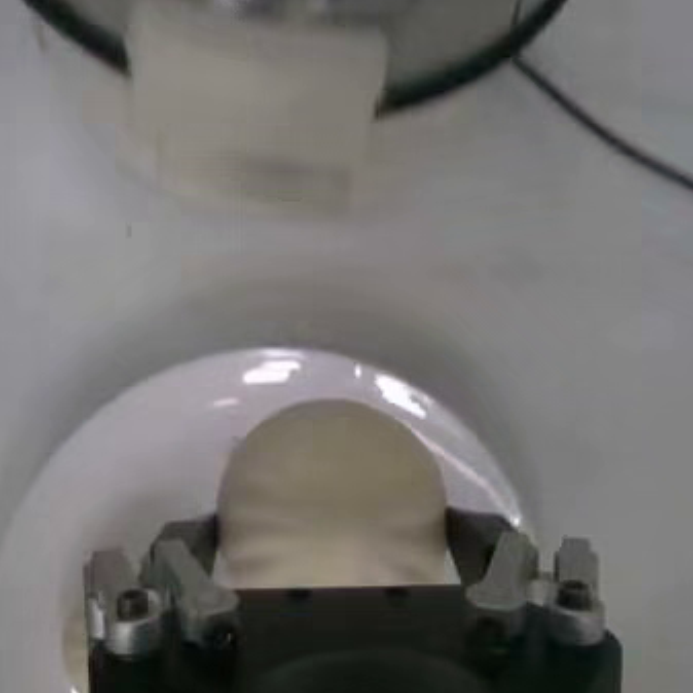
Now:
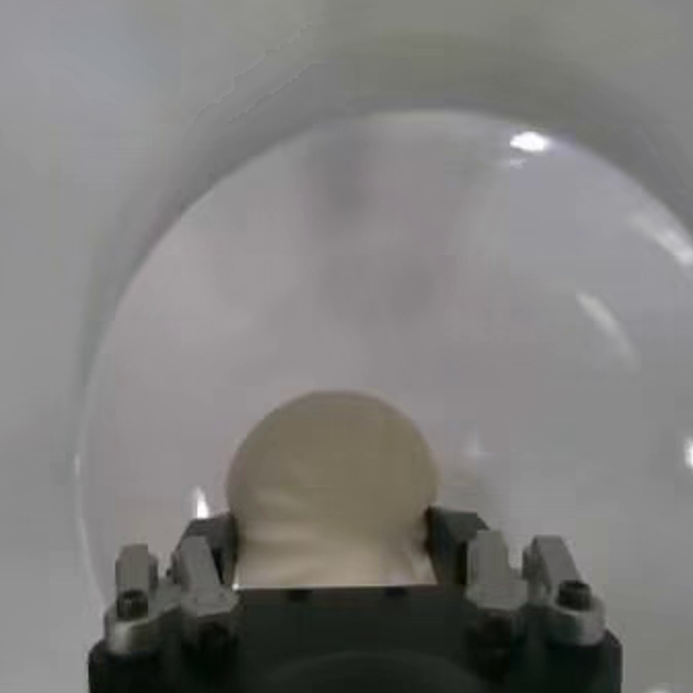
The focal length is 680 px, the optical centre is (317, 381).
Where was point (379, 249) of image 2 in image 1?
[229, 452]
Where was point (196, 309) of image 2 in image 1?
[79, 512]
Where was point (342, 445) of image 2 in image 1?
hidden
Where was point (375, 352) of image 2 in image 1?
hidden
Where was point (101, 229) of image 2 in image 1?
[4, 448]
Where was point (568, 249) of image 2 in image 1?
hidden
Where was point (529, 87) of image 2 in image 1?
[346, 314]
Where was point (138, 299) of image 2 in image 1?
[30, 509]
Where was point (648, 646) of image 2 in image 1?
out of view
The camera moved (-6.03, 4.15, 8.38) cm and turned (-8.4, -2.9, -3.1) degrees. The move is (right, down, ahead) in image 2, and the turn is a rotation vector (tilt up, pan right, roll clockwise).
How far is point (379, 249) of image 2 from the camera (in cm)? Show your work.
In image 1: (229, 452)
Lens distortion: small
With the camera's turn undone = (229, 452) rotated by (8.4, 2.9, 3.1) degrees = (263, 348)
Shift in x = 263 - 379 = -116 px
Pixels from centre = 263 - 317 = -54 px
Depth = (focal length · move right - pixels from centre · move ahead) / shift = (680 · (-6.03) - (-54) · 8.38) / (-116) = (-4100.4 - (-452.52)) / (-116) = -3647.88 / (-116) = 31.4 cm
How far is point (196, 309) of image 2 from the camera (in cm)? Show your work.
In image 1: (79, 512)
Lens distortion: small
With the camera's turn undone = (79, 512) rotated by (8.4, 2.9, 3.1) degrees = (117, 398)
Shift in y = 398 - 309 = 89 px
Pixels from centre = 398 - 381 = 17 px
Depth = (focal length · move down - pixels from centre · move ahead) / shift = (680 · 4.15 - 17 · 8.38) / 89 = (2822 - 142.46) / 89 = 2679.54 / 89 = 30.1 cm
